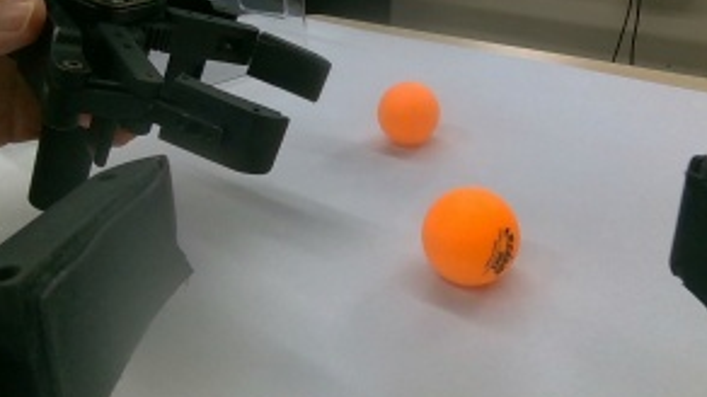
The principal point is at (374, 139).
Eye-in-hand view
Q1. I need the 3D location of the orange ball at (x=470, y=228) in the camera's coordinate frame (x right, y down, z forward). What is it in centimetres?
A1. 3.7, 3.4, 20.1

